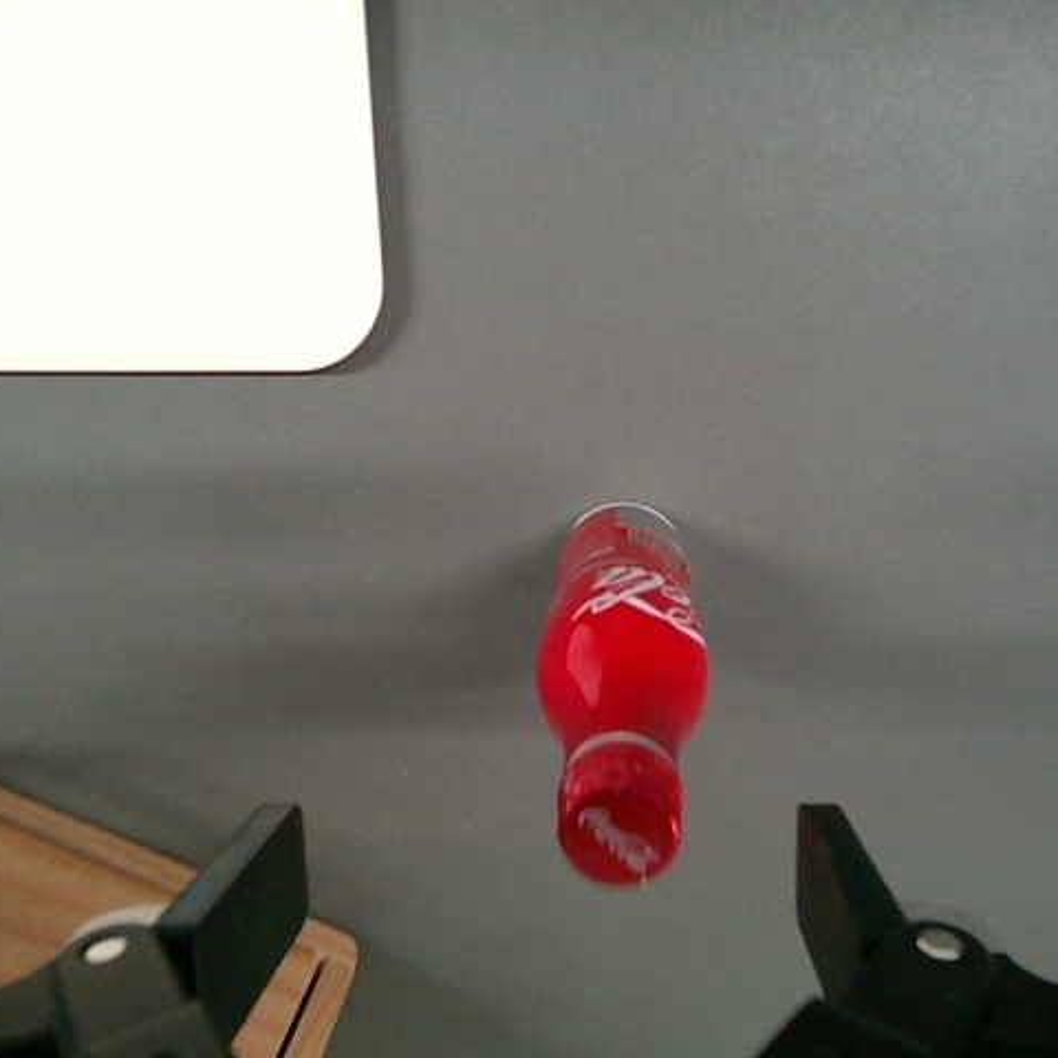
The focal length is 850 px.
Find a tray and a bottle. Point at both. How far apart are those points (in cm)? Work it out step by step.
Tray: pixel (120, 177), depth ~ 31.2 cm
Bottle: pixel (622, 673), depth ~ 22.5 cm
Difference across the image ~ 24.9 cm
Depth difference = 31.2 - 22.5 = 8.7 cm
Total distance = sqrt(difference across the image**2 + depth difference**2) = sqrt(24.9**2 + 8.7**2) = 26.4 cm
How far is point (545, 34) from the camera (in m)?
0.298
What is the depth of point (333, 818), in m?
0.393
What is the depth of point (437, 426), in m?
0.339
